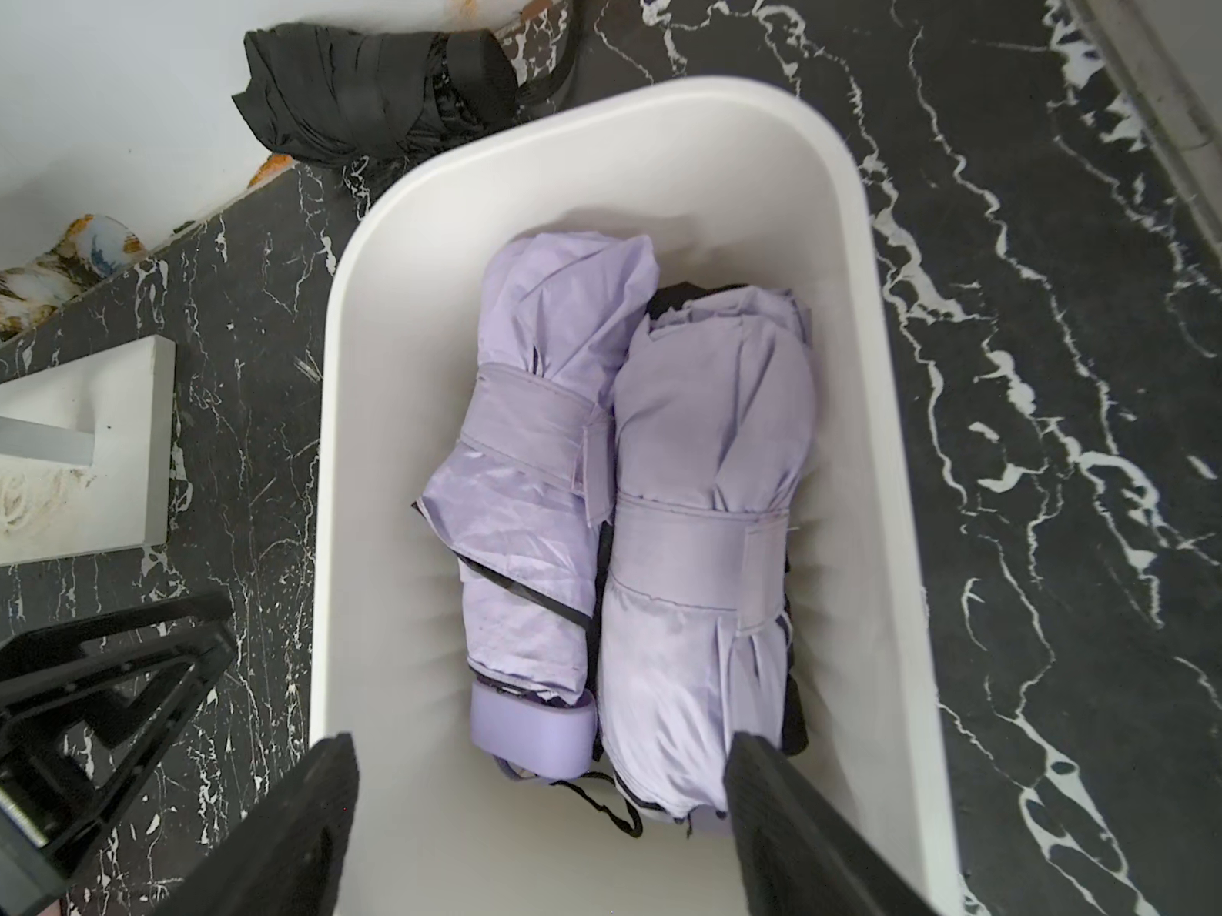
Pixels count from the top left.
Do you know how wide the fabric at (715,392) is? 5.2 centimeters or so.
